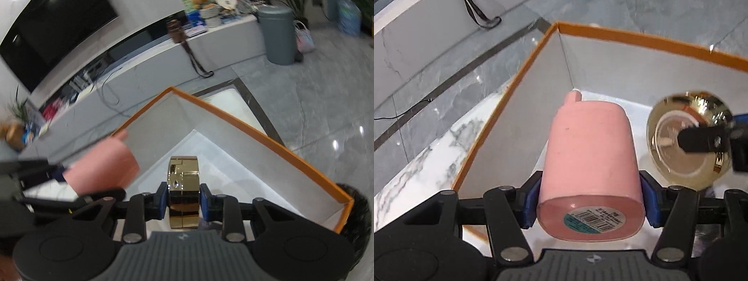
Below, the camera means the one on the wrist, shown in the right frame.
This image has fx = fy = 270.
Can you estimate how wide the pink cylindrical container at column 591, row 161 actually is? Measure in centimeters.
approx. 4.6 cm
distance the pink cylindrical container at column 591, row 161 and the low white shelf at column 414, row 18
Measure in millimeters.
approx. 1151 mm
